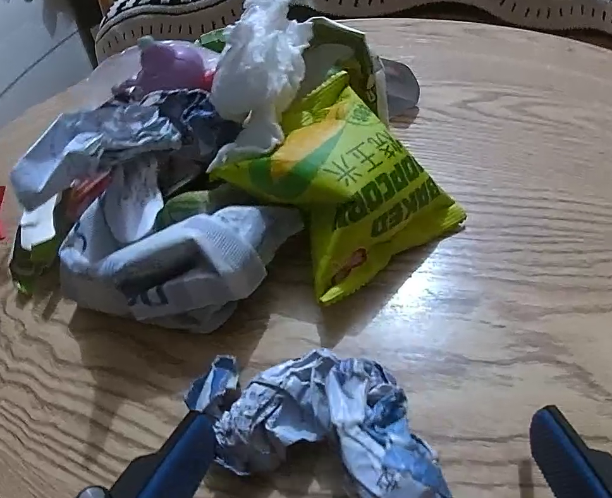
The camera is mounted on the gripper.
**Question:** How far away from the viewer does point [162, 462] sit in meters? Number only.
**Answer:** 0.080

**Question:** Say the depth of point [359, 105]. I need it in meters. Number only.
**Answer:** 0.154

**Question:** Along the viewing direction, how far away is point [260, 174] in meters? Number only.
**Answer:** 0.144

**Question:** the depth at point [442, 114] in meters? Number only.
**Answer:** 0.230

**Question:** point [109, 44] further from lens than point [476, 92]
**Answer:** Yes

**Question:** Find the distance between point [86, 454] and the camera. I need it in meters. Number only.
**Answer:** 0.131

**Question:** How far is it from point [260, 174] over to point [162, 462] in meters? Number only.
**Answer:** 0.102

